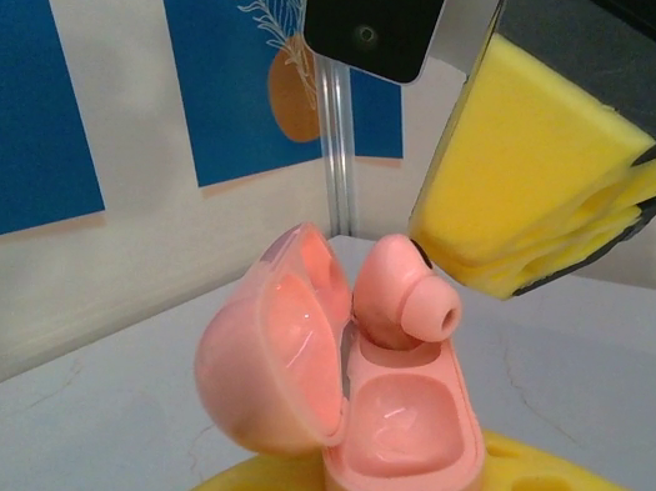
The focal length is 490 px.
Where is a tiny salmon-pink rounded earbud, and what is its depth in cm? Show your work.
Location: (407, 307)
Edges: (362, 334), (433, 272)
Size in pixels = √((433 - 362)² + (334 - 272)²) = 94 px
Real size ≈ 1.7 cm
Distance from the camera = focal length × real size / size in pixels = 490 × 1.7 / 94 = 8.9 cm
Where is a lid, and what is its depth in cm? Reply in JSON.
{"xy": [268, 364], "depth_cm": 5.5}
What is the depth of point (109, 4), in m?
0.52
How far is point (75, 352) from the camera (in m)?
0.51
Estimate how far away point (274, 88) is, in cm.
72.8
